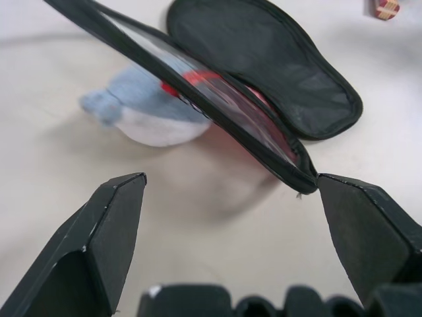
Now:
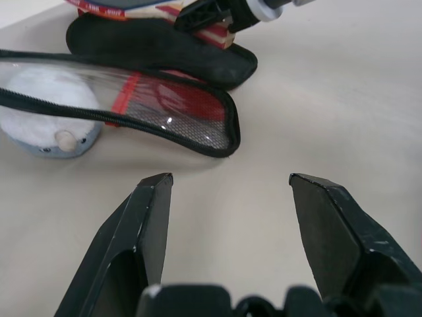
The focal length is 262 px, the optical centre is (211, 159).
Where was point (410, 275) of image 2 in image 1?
on the gripper
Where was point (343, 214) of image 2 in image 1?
on the gripper
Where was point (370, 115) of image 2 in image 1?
out of view
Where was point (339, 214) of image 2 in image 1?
on the gripper
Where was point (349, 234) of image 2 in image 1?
on the gripper
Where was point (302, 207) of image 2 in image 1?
on the gripper
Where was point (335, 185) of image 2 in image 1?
on the gripper
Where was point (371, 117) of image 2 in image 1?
out of view
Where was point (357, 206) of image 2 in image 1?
on the gripper
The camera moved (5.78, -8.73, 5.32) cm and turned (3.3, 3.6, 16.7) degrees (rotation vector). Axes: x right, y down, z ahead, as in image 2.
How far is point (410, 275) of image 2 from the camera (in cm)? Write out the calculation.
Same point in image 1: it moves with the camera, so can't triangulate
Depth by eye ≈ 5.6 cm
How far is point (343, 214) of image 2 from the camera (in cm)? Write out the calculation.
Same point in image 1: it moves with the camera, so can't triangulate
Depth by eye ≈ 6.7 cm
